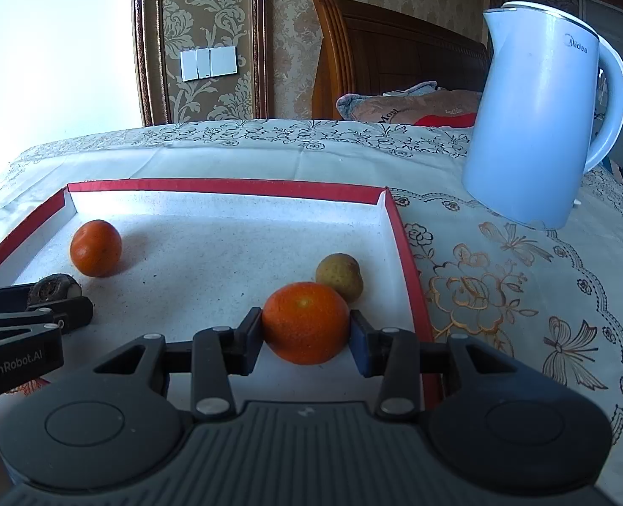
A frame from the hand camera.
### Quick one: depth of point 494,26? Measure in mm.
216 mm.

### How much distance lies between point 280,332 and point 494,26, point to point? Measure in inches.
13.4 in.

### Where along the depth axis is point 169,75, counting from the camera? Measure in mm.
695 mm.

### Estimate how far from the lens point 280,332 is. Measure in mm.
124 mm.

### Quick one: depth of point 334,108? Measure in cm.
104.6 cm.

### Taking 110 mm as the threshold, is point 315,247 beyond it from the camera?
Yes.

